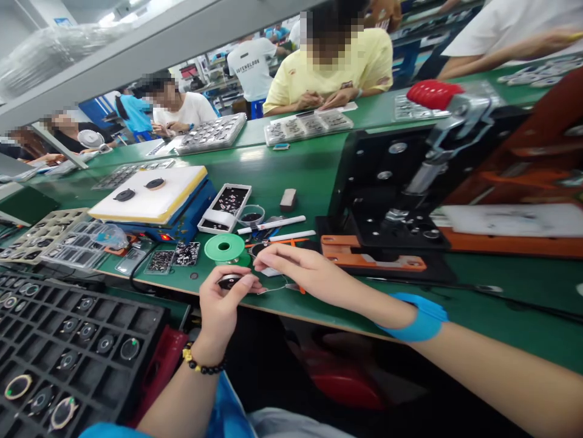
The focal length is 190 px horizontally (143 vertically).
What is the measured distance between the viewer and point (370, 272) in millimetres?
354

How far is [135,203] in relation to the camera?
12.07 inches

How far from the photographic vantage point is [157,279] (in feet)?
1.067

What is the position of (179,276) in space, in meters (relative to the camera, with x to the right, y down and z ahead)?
(-0.215, 0.158, 0.334)

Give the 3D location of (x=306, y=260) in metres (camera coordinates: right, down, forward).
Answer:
(0.015, 0.067, 0.260)

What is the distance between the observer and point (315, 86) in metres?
0.900

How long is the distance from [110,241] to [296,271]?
16.97 inches

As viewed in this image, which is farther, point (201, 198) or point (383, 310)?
point (201, 198)

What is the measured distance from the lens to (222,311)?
9.13 inches

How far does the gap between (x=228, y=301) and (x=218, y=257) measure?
3.78 inches

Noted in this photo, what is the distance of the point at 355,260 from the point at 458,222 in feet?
0.569

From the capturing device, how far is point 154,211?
0.293 meters

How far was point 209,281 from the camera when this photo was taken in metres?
0.259

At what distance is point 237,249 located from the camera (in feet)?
1.035

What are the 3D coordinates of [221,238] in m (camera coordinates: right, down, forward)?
(-0.121, 0.048, 0.331)

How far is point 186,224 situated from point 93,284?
618 mm

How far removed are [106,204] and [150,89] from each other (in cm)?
90.0

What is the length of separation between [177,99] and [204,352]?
1.347m

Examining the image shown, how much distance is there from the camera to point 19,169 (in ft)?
1.750
